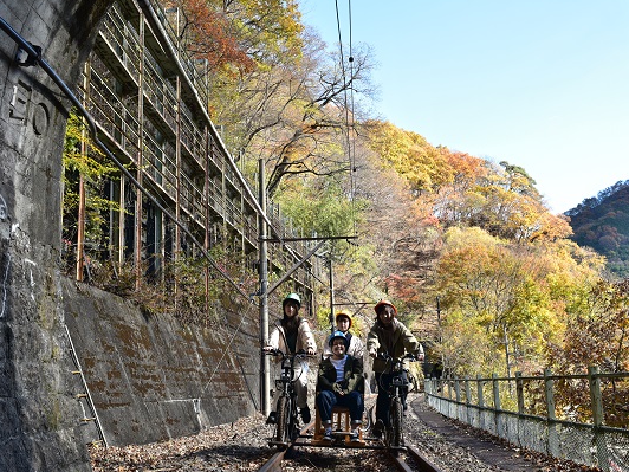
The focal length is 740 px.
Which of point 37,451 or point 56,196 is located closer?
point 37,451

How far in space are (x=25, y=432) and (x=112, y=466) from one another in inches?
93.1

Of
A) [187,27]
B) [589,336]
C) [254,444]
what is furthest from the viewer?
[187,27]

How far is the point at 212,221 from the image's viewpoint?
87.7 feet

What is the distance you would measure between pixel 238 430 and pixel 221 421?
7.00 ft

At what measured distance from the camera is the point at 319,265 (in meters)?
53.2

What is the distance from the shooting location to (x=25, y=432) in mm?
6296

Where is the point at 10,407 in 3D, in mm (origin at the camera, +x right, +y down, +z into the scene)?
(-2492, 1404, 6123)

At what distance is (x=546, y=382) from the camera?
10181 mm

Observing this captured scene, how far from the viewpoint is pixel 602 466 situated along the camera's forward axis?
7.95m

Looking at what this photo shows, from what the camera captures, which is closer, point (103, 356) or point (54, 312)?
point (54, 312)

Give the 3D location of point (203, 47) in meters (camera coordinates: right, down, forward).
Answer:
(-5.12, -8.71, 34.54)

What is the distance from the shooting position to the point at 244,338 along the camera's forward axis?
24828 mm

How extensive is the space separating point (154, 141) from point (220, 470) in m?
14.0

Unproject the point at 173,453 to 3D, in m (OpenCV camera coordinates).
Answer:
(-1.89, 2.91, 9.95)

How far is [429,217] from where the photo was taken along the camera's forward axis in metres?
68.6

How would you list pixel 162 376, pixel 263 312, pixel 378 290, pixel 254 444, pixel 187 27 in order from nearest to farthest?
pixel 254 444 → pixel 162 376 → pixel 263 312 → pixel 187 27 → pixel 378 290

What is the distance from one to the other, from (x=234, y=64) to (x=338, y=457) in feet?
93.7

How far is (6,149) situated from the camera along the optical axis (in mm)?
6663

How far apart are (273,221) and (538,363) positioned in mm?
17809

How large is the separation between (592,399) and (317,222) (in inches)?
1436

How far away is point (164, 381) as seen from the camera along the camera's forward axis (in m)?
13.9

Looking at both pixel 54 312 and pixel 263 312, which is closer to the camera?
pixel 54 312
